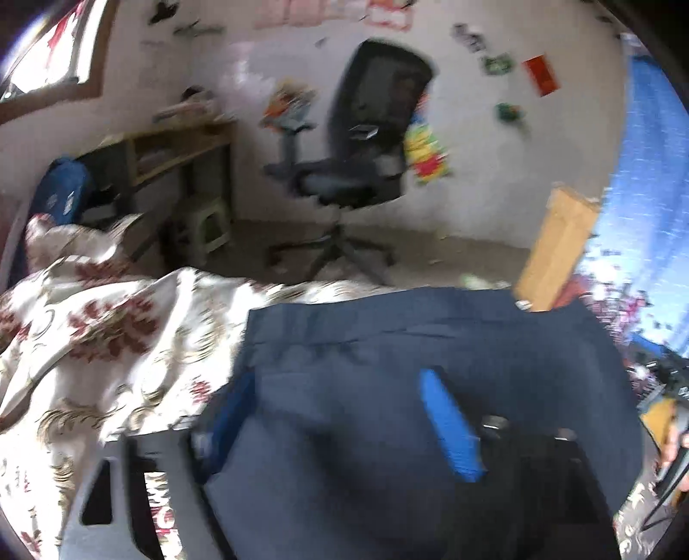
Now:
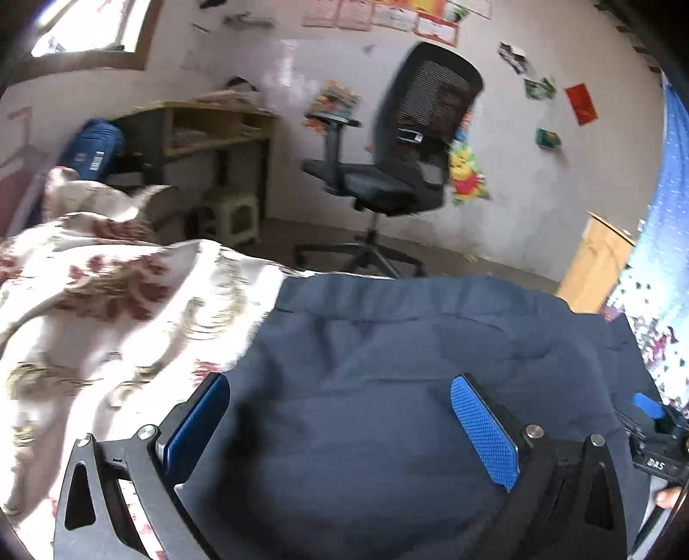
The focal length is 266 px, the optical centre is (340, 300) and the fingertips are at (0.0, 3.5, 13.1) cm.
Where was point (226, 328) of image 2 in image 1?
[212, 349]
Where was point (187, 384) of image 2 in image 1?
[189, 401]
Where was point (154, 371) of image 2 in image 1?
[160, 395]
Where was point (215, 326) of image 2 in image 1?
[203, 349]
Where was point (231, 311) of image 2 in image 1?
[214, 333]
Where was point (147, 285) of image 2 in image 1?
[139, 322]
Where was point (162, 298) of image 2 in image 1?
[153, 331]
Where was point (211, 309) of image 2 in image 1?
[197, 334]
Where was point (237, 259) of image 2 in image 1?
[212, 285]
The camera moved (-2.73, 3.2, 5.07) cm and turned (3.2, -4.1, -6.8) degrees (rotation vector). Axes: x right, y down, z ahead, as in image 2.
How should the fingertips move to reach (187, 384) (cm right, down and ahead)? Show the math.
In image 1: (189, 401)
Lens distortion: too large to triangulate
Depth by eye ≈ 20.2 cm
Right of the camera ≈ -13.7 cm
Down from the camera ≈ 7.5 cm
From the fingertips = (right, down, depth) − fingertips = (-13.7, 7.5, 20.2) − (0.0, 3.5, 13.1) = (-13.7, 4.0, 7.1) cm
Between the fingers? no
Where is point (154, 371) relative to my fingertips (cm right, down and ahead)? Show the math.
In image 1: (160, 395)
Lens distortion: too large to triangulate
Depth by eye ≈ 20.2 cm
Right of the camera ≈ -17.7 cm
Down from the camera ≈ 6.8 cm
From the fingertips = (right, down, depth) − fingertips = (-17.7, 6.8, 20.2) − (0.0, 3.5, 13.1) = (-17.7, 3.3, 7.1) cm
Between the fingers? no
